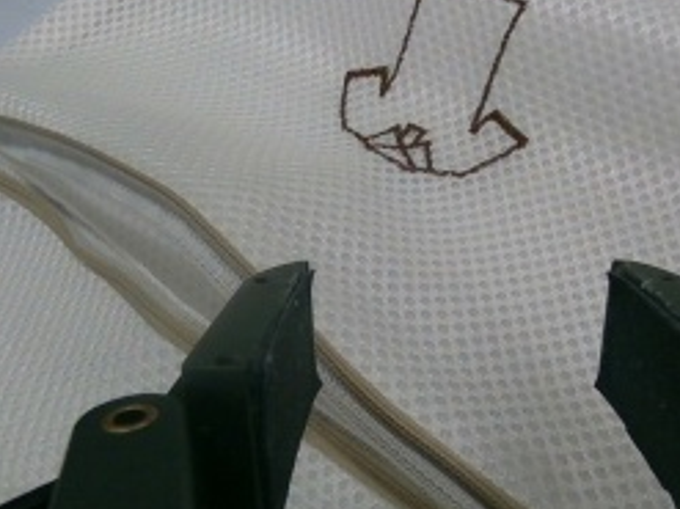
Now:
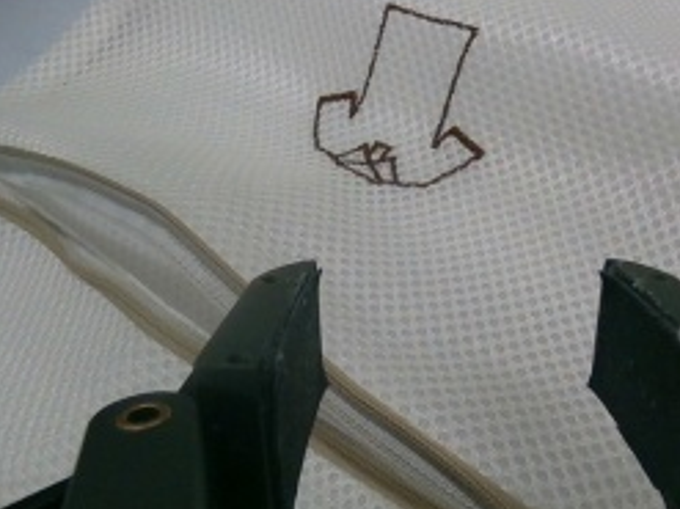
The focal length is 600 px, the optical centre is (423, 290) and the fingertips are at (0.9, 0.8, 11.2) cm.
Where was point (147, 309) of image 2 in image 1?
[155, 302]
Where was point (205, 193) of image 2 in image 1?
[223, 178]
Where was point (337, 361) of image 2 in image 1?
[353, 360]
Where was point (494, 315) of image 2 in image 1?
[530, 322]
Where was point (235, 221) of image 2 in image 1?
[255, 209]
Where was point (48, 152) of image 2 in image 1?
[50, 125]
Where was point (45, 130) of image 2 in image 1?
[48, 100]
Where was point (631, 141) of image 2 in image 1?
out of view
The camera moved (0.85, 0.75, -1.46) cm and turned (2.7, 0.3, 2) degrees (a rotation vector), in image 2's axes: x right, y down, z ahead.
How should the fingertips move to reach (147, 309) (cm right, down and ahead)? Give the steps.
Match in image 1: (155, 302)
Lens distortion: small
With the camera's turn undone = (155, 302) rotated by (-2.7, -0.3, -2) degrees = (152, 340)
Disparity in y = 340 − 309 = 31 px
Pixels from centre = 340 − 290 = 50 px
Depth = (focal length × move down − pixels from centre × move ahead) ÷ disparity = (600 × 0.75 − 50 × (-1.46)) ÷ 31 = (450 − (-73)) ÷ 31 = 523 ÷ 31 = 16.9 cm
Right of the camera = (x − centre x) × depth ÷ focal length = (147 − 423) × 16.9 ÷ 600 = -7.8 cm
Down from the camera = (y − centre y) × depth ÷ focal length = (309 − 290) × 16.9 ÷ 600 = 0.5 cm
Offset = (right, down, depth) − fingertips = (-7.8, 0.5, 16.9) − (0.9, 0.8, 11.2) = (-8.7, -0.3, 5.7) cm
Between the fingers? no
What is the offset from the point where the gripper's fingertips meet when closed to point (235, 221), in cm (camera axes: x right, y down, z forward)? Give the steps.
Match in image 1: (255, 209)
Lens distortion: small
With the camera's turn undone = (255, 209) rotated by (-2.7, -0.3, -2) degrees = (250, 243)
Disparity in y = 243 − 221 = 22 px
Pixels from centre = 243 − 290 = -47 px
Depth = (focal length × move down − pixels from centre × move ahead) ÷ disparity = (600 × 0.75 − (-47) × (-1.46)) ÷ 22 = (450 − 68.62) ÷ 22 = 381.38 ÷ 22 = 17.3 cm
Right of the camera = (x − centre x) × depth ÷ focal length = (235 − 423) × 17.3 ÷ 600 = -5.4 cm
Down from the camera = (y − centre y) × depth ÷ focal length = (221 − 290) × 17.3 ÷ 600 = -2.0 cm
Offset = (right, down, depth) − fingertips = (-5.4, -2.0, 17.3) − (0.9, 0.8, 11.2) = (-6.3, -2.8, 6.1) cm
Between the fingers? no
